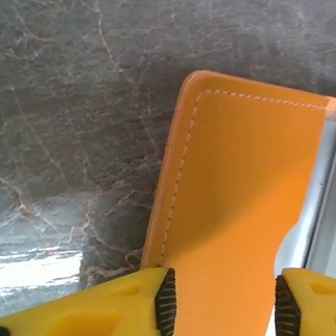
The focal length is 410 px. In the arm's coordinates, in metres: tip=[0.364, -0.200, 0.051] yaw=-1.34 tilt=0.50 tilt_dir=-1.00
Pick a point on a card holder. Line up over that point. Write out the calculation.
Card holder: at (225, 177)
Going straight down, the gripper lands at: (190, 243)
Offset right in the image ≈ 0.011 m
Offset up in the image ≈ 0.017 m
Image right, in the arm's axes = (cos(yaw), sin(yaw)) = (cos(-1.34), sin(-1.34)) = (0.229, -0.973)
Image up, in the arm's axes = (-sin(yaw), cos(yaw)) = (0.973, 0.229)
Move = offset right × image right + offset up × image up = 0.011 × (0.229, -0.973) + 0.017 × (0.973, 0.229) = (0.019, -0.007) m
New position = tip + move = (0.364, -0.200) + (0.019, -0.007) = (0.383, -0.207) m
Length of the move = √(0.019² + (-0.007)²) = 0.02025 m
Already lined up (within 0.02 m)? 0.02025 ≥ 0.02, so no
